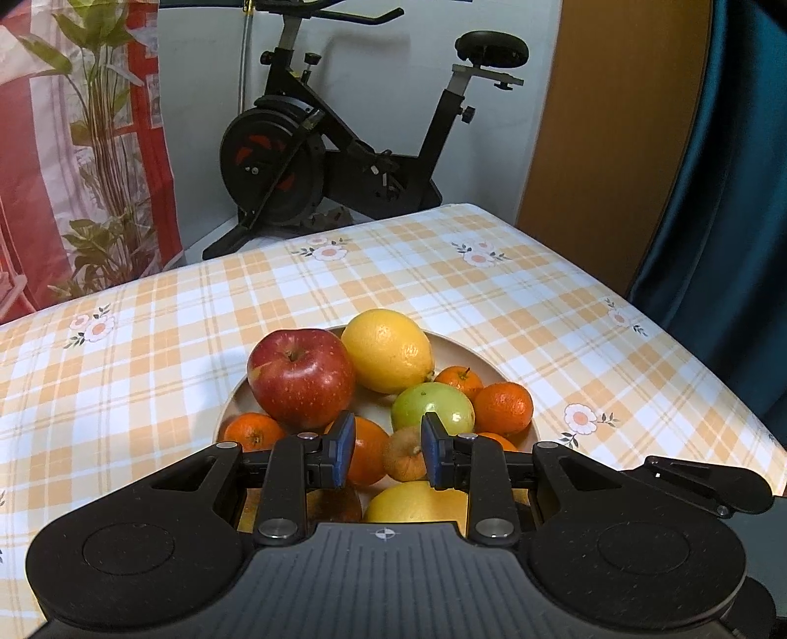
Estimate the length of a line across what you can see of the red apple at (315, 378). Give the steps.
True size ≈ 6.2 cm
Edge pixels: (248, 382), (355, 377)
Size in the image = √((355 − 248)² + (382 − 377)²) = 107 px
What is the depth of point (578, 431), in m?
0.241
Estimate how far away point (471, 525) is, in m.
0.063
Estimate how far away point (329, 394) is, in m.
0.199
